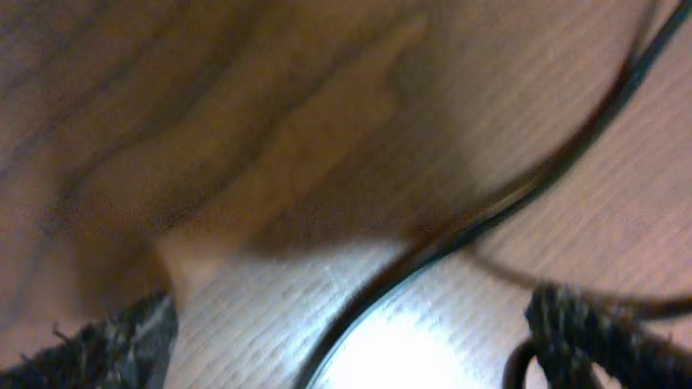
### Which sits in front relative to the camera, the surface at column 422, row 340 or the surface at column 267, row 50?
the surface at column 267, row 50

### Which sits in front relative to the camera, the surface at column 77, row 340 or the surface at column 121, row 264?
the surface at column 77, row 340

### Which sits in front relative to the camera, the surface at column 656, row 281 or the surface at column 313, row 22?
the surface at column 313, row 22

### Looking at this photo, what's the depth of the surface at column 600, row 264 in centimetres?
roughly 12.1 cm

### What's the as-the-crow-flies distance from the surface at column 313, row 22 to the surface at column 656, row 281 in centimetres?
roughly 14.8 cm

